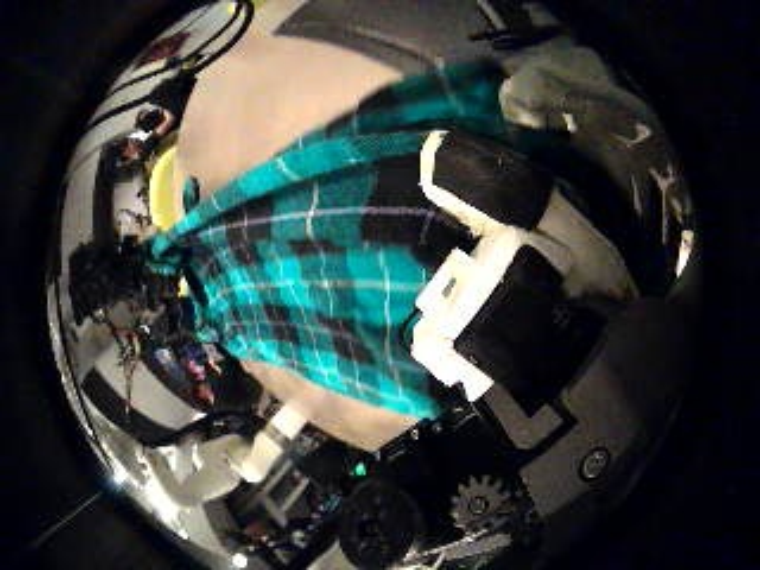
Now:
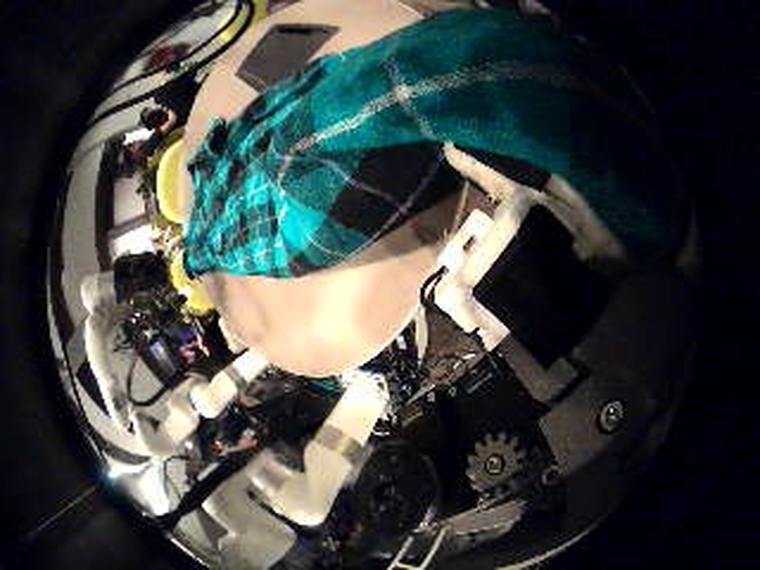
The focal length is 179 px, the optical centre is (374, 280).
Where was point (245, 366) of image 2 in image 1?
[287, 424]
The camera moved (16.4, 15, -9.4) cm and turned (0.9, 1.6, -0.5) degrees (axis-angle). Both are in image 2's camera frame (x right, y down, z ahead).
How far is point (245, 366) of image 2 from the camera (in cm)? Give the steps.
In image 1: (287, 424)
Lens distortion: too large to triangulate
Depth ~ 50.4 cm
